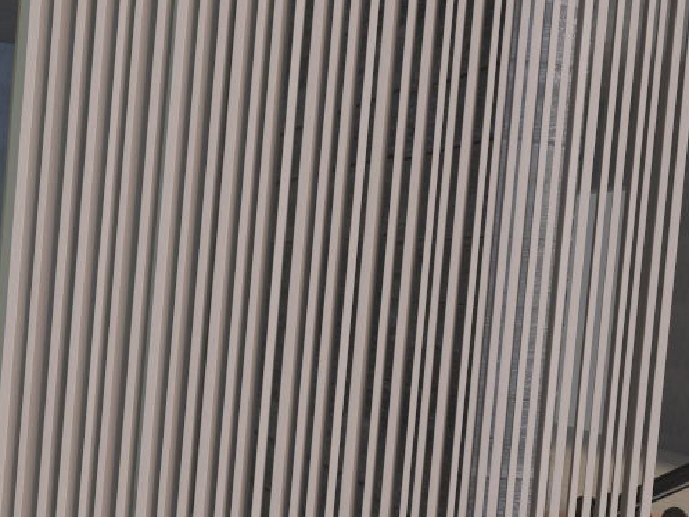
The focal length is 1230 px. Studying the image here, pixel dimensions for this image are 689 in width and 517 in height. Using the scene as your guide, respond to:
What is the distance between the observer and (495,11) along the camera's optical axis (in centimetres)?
201

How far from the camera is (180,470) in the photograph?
72.4 inches

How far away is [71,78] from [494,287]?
75 cm

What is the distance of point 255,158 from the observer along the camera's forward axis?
1895 millimetres

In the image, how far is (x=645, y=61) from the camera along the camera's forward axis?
2.10m

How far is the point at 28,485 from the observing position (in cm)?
178

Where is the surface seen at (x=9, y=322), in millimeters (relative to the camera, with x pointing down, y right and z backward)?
(92, -481, -1760)

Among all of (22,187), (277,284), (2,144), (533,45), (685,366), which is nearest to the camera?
(22,187)

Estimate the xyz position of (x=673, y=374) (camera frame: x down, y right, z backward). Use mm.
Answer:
(878, 2475, -9219)

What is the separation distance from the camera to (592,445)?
6.77 ft

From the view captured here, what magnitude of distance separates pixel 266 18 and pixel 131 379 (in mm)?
582

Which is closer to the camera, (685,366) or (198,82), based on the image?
(198,82)

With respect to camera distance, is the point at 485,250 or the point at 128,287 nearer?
the point at 128,287

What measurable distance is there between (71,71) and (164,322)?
1.29 ft

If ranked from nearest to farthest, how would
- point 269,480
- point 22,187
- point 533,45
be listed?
point 22,187 < point 533,45 < point 269,480

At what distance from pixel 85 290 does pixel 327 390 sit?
41cm

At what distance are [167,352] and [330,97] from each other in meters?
0.46

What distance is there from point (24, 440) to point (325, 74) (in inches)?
28.6

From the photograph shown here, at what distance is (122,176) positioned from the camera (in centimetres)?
182

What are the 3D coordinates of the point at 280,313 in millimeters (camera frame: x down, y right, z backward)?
(180, -205, -3958)

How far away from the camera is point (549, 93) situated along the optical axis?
80.2 inches

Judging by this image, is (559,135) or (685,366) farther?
(685,366)

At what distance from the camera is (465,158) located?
199cm
